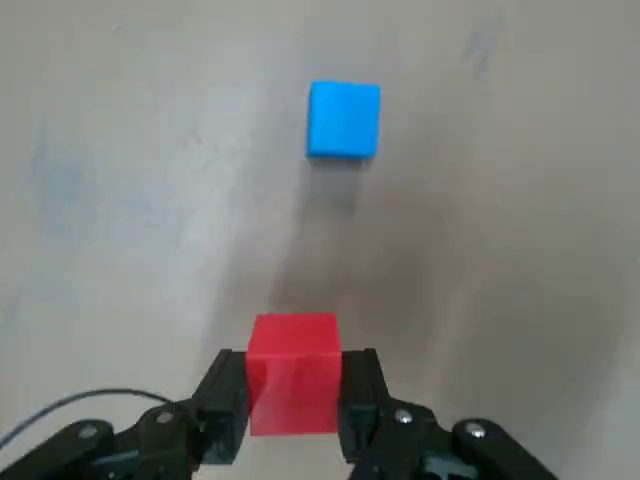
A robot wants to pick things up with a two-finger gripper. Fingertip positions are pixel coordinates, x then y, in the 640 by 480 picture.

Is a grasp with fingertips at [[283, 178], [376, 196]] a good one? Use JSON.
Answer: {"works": false, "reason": "slips"}

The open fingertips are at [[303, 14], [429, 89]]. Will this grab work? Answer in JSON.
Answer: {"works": false, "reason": "misses"}

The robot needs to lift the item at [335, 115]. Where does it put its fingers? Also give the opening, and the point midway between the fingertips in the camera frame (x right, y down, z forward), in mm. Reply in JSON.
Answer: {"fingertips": [[286, 124], [387, 131]], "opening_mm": 58, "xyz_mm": [8, -66, 221]}

